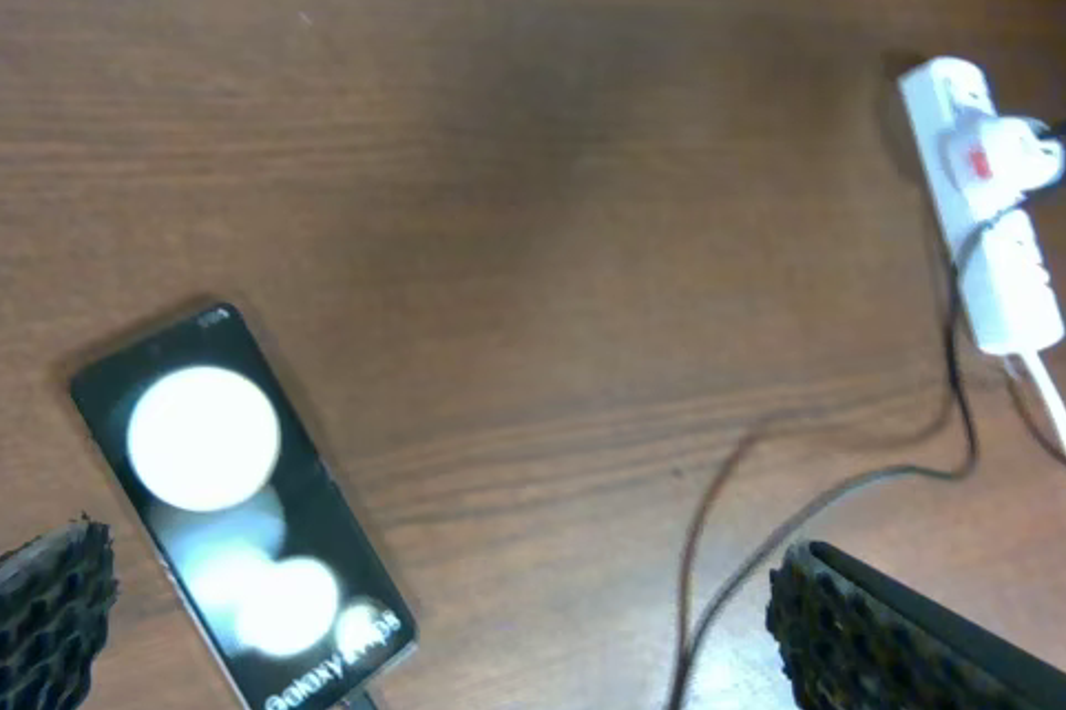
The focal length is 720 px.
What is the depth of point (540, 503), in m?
0.338
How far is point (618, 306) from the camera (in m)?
0.379
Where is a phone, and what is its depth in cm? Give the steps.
Position in the image: (295, 607)
Edge pixels: (165, 562), (326, 469)
Size in the image = √((326 − 165)² + (562 − 469)²) = 186 px
Physical size ≈ 6.9 cm
Distance = focal length × physical size ÷ size in the image = 720 × 6.9 ÷ 186 = 26.7 cm
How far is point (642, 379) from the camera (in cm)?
37.5
